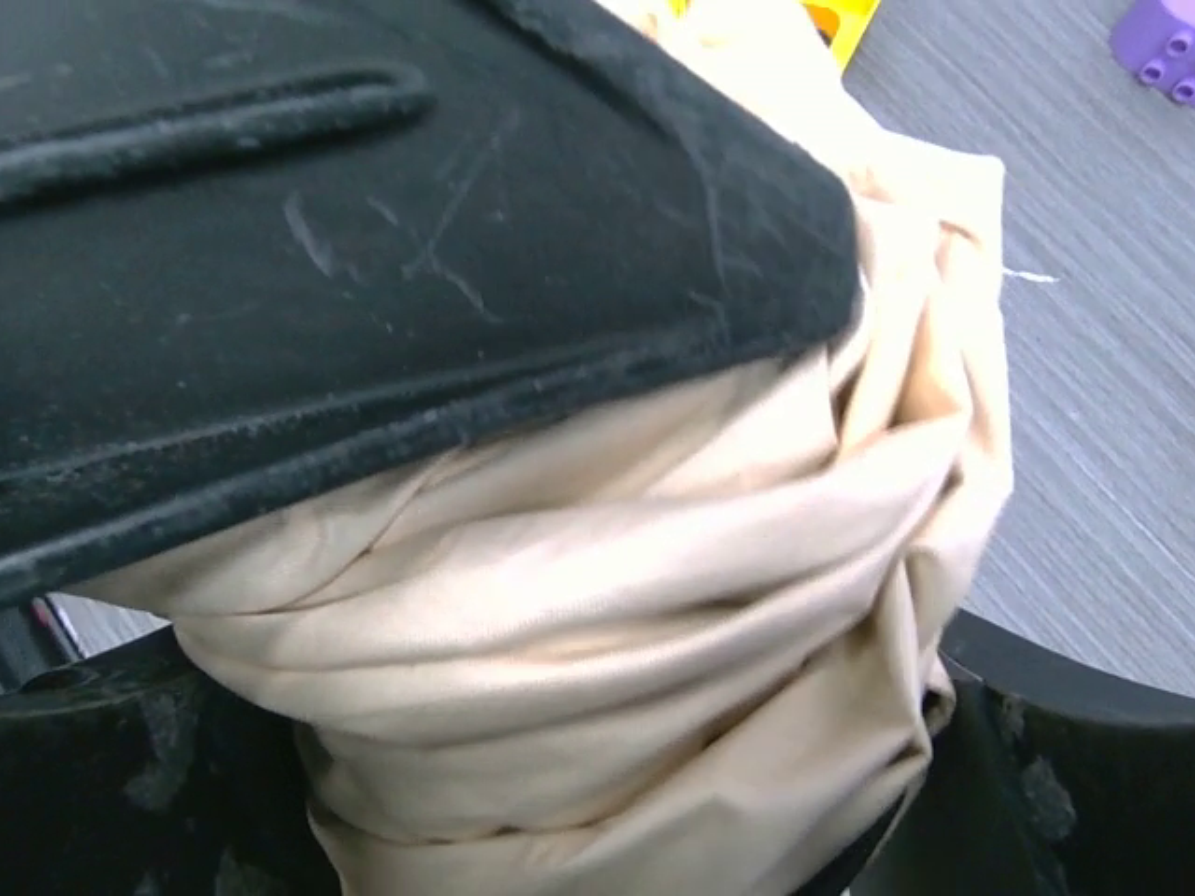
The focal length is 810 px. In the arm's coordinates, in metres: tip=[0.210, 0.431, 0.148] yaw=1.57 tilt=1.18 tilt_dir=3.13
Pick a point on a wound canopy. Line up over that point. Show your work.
Wound canopy: pixel (624, 618)
Spot straight below the gripper: (600, 541)
Offset right in the image ≈ 0.000 m
Offset up in the image ≈ -0.022 m
Image right, in the arm's axes = (cos(yaw), sin(yaw)) = (cos(1.57), sin(1.57)) = (0.001, 1.000)
Image up, in the arm's axes = (-sin(yaw), cos(yaw)) = (-1.000, 0.001)
Move = offset right × image right + offset up × image up = 0.000 × (0.001, 1.000) + (-0.022) × (-1.000, 0.001) = (0.022, 0.000) m
Target = tip + move = (0.210, 0.431) + (0.022, 0.000) = (0.232, 0.431) m
Length of the move = √(0.022² + 0.000²) = 0.022 m
Lined up before the move (within 0.02 m)? 0.022 ≥ 0.02, so no
